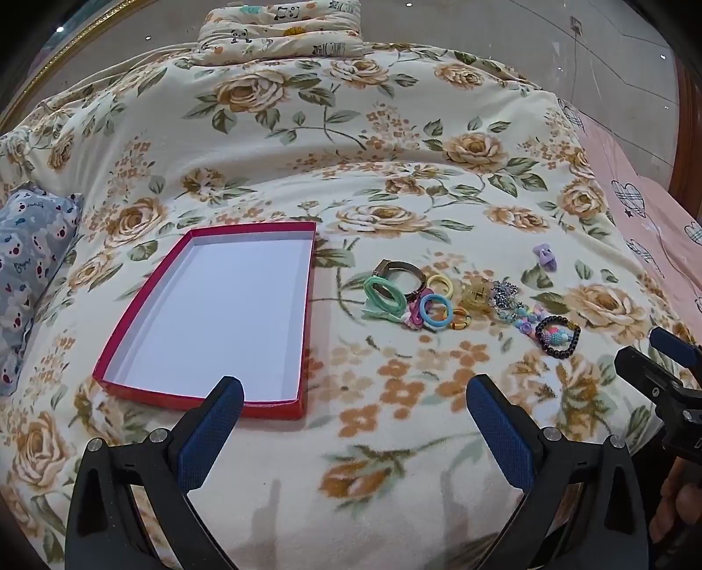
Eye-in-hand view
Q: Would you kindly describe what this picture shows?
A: The picture shows a shallow, empty box with red sides and a white inside next to a small pile of colourful bands and beaded items on a floral bedspread, with black and blue gripper jaws at the edges.
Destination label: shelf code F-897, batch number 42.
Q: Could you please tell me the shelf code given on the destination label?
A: F-897
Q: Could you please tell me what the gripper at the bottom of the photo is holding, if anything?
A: Nothing; it is empty.
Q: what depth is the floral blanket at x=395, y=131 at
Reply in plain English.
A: Maybe 21.9 in.
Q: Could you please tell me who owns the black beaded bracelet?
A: I'm sorry, but I can't tell from the photo who owns the black beaded bracelet.
